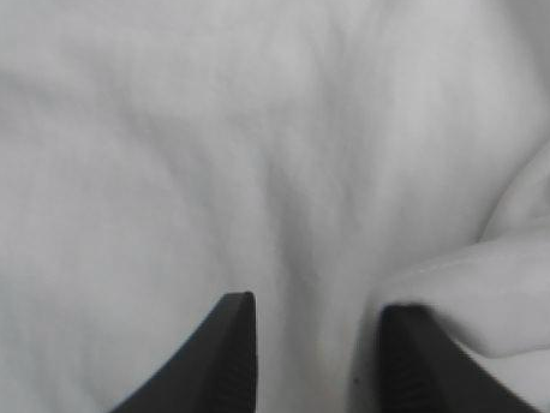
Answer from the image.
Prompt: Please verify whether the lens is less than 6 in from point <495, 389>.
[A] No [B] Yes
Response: B

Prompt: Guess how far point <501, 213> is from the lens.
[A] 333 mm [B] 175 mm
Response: B

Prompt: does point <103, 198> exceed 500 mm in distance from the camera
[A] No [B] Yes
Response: A

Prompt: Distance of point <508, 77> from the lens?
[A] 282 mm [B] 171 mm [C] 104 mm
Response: B

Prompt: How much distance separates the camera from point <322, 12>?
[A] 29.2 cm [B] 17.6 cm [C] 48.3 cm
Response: B

